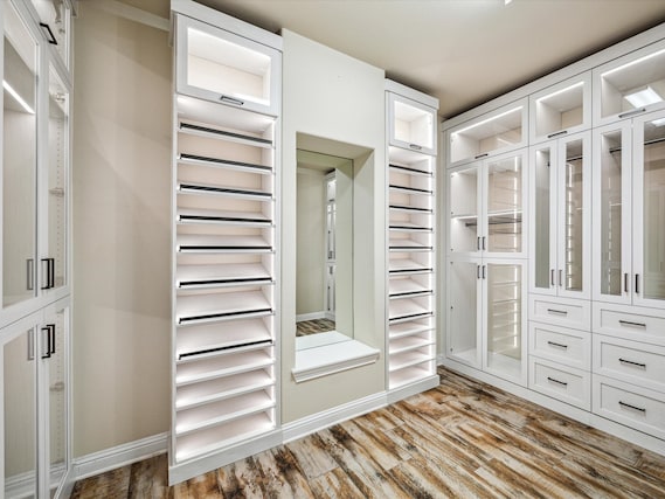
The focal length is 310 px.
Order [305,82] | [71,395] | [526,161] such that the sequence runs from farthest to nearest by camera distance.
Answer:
[526,161], [305,82], [71,395]

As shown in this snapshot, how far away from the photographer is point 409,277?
128 inches

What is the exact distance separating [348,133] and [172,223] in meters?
1.52

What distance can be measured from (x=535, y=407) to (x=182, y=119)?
3.73m

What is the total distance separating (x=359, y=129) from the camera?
2.64 meters

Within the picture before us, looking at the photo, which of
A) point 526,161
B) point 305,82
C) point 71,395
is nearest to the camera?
point 71,395

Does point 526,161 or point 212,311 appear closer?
point 212,311

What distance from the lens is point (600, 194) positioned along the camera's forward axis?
92.7 inches

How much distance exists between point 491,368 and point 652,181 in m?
2.15

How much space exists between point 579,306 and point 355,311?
191 cm

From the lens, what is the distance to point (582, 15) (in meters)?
2.06

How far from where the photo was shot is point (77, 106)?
202 centimetres

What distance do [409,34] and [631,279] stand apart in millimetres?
2478

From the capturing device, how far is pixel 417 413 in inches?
105

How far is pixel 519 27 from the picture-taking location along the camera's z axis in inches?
87.0

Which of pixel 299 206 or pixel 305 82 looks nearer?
pixel 305 82

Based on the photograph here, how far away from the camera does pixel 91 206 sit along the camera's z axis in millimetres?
2059

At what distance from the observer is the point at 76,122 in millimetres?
2021

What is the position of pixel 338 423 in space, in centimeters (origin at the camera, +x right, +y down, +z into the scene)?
(5, 143, 254)

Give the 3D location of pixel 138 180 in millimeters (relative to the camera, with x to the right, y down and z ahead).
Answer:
(-1310, -468, 2167)

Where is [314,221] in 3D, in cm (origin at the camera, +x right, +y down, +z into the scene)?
(-16, -26, 292)

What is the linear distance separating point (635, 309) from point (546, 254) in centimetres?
73

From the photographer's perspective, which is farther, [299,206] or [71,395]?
[299,206]
